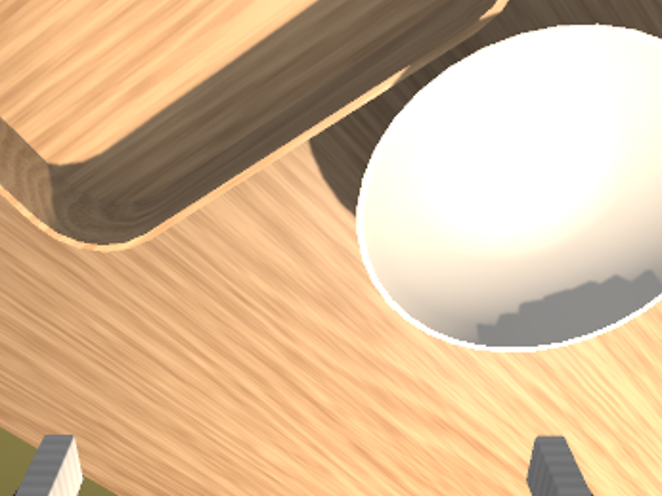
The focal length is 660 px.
Identify whether the bowl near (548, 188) is left or right of the gripper in the image.
right
In the end effector's frame, what is the left/right and up/down move toward the tray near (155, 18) (centimetres)?
6.8 to the left, then 6.1 up
Where is pixel (87, 274) left-right relative to the gripper fingers, and how far (centimetres)?
12.6 to the left
